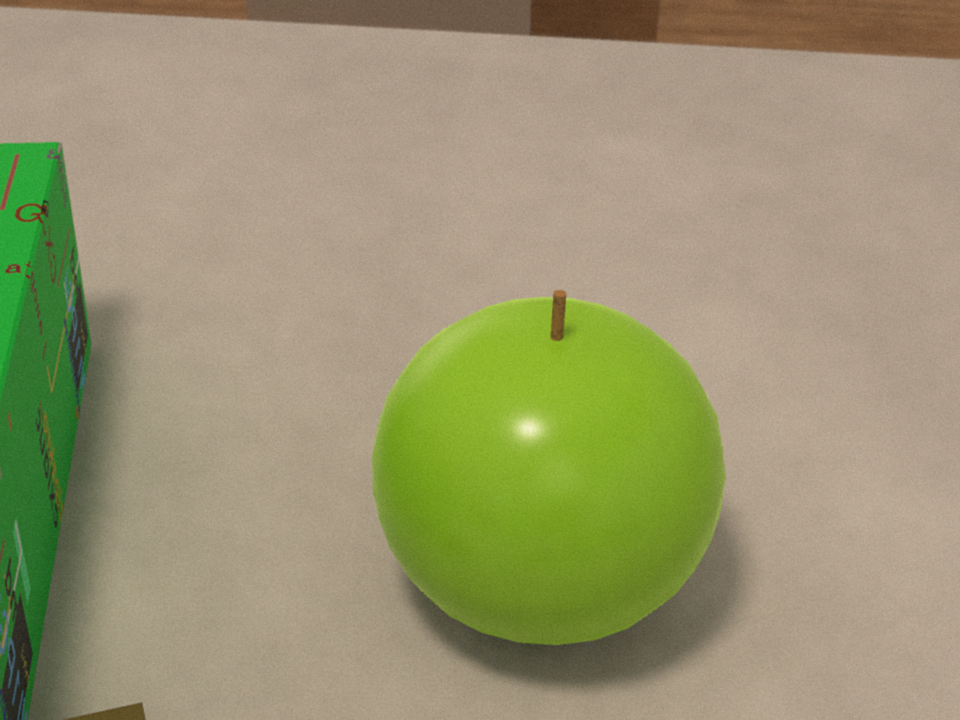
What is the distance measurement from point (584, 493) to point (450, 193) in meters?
0.205

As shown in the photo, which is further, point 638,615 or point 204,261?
point 204,261

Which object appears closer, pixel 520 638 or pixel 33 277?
pixel 520 638

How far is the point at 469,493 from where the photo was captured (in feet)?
0.944

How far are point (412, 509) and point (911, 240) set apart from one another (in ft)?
0.732

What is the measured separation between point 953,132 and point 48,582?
1.088 ft

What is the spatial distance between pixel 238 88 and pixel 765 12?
181.6 cm

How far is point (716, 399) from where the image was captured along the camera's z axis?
0.394 m

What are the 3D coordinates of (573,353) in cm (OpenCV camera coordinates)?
(1.8, -0.1, 29.6)

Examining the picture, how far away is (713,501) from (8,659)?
137 millimetres

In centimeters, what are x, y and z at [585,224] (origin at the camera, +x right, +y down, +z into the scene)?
(3.1, -4.0, 46.1)

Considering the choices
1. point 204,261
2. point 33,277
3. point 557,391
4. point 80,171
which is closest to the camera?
point 557,391

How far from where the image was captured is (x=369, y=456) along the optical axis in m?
0.372

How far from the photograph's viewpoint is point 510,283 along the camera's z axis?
0.434 meters

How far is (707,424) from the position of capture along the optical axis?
304 millimetres

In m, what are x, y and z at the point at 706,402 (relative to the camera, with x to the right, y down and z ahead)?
(0.045, 0.008, 0.309)

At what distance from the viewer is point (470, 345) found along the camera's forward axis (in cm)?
30.2

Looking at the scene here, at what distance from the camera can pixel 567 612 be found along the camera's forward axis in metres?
0.294

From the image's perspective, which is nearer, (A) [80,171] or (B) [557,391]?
(B) [557,391]

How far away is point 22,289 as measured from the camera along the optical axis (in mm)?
319

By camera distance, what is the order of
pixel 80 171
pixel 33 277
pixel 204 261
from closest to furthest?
pixel 33 277
pixel 204 261
pixel 80 171

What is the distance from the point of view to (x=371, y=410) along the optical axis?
0.387 metres

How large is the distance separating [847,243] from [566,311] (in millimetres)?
175
